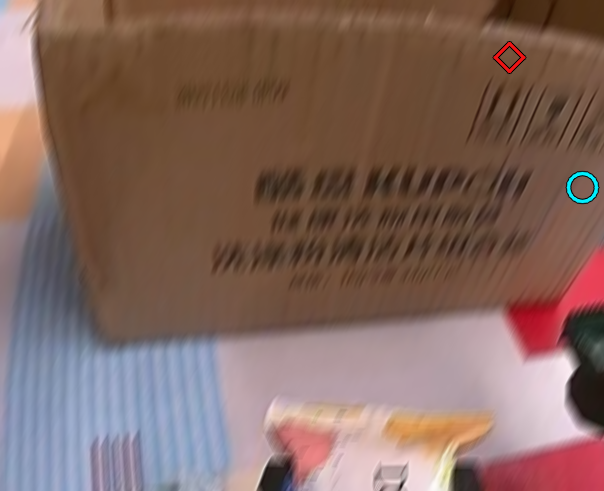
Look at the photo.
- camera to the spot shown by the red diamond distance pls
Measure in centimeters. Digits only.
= 17.0
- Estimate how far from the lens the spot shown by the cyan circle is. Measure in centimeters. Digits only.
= 21.9
